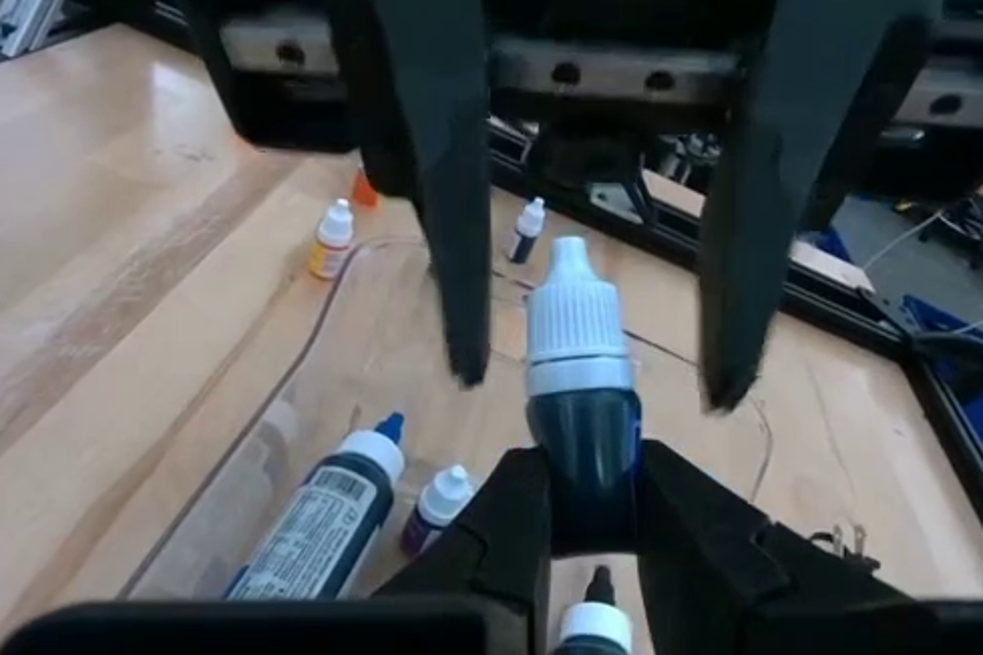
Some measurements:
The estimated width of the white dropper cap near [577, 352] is 0.6 inches.
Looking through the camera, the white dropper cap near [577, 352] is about 3.9 inches away.
